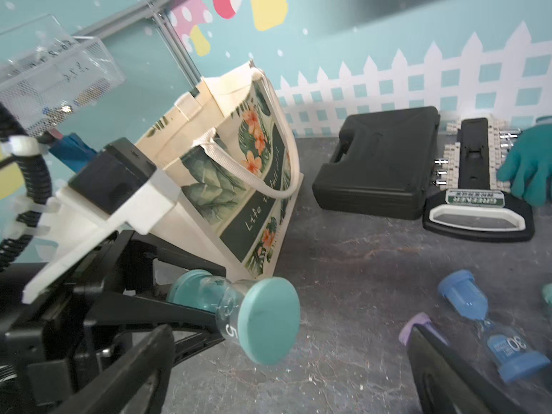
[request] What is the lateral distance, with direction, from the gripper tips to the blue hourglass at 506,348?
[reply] Estimate: 207 millimeters right.
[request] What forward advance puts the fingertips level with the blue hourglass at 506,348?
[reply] Approx. 89 millimeters.
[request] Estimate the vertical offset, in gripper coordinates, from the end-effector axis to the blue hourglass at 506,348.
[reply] Move 129 millimeters down.
